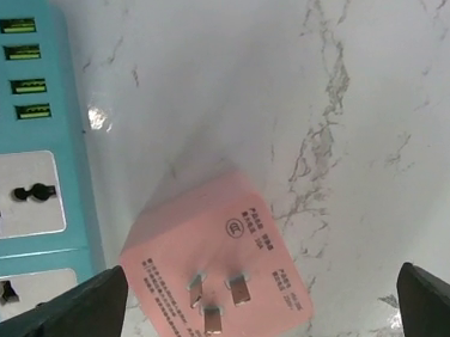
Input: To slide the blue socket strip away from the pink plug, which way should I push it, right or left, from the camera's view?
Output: left
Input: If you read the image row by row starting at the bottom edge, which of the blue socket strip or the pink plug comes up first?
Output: the pink plug
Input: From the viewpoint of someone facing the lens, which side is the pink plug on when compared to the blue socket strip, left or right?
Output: left
